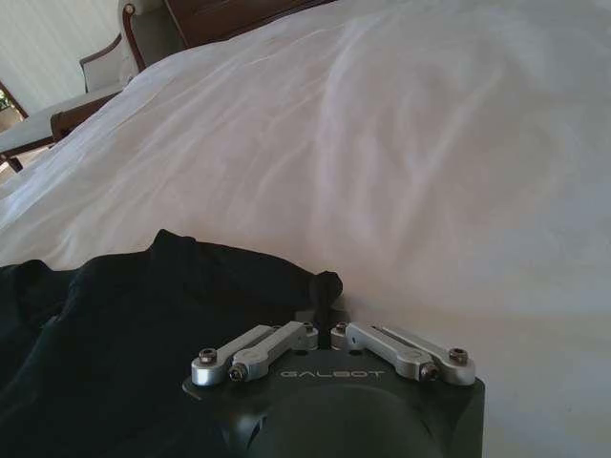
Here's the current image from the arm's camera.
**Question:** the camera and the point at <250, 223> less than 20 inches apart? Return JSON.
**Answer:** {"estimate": true}

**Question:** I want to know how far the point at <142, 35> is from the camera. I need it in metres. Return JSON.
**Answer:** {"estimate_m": 2.460}

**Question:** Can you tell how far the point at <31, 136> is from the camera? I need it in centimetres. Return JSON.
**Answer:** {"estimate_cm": 295.5}

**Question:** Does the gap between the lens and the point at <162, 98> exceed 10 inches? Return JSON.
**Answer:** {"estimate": true}

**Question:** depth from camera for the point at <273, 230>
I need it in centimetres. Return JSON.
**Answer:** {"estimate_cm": 27.9}

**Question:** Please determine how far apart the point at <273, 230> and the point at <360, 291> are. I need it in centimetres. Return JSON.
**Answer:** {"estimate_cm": 9.1}

